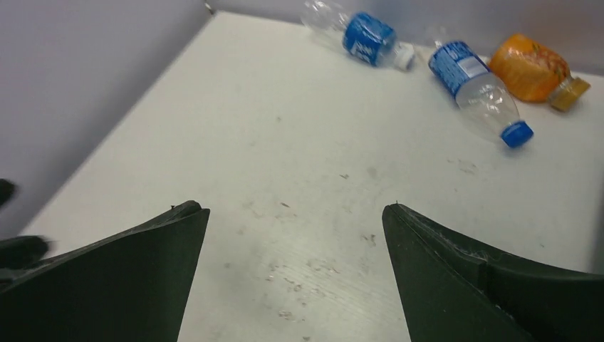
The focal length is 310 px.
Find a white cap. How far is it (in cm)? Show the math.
Location: (405, 53)
Endpoints: (396, 67), (408, 45)
Size in pixels = √((408 - 396)² + (67 - 45)²) = 25 px
Physical size ≈ 3.9 cm
Depth = focal length · physical size / size in pixels = 310 · 3.9 / 25 = 48.4 cm
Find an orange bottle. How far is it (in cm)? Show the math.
Location: (529, 67)
Endpoints: (502, 43), (570, 106)
Size in pixels = √((570 - 502)² + (106 - 43)²) = 93 px
Physical size ≈ 11.9 cm
Depth = focal length · physical size / size in pixels = 310 · 11.9 / 93 = 39.7 cm
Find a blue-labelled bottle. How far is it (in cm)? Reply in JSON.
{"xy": [357, 32], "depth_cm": 49.6}
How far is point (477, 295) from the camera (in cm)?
7.3
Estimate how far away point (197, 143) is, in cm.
52.4
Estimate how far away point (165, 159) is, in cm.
52.1
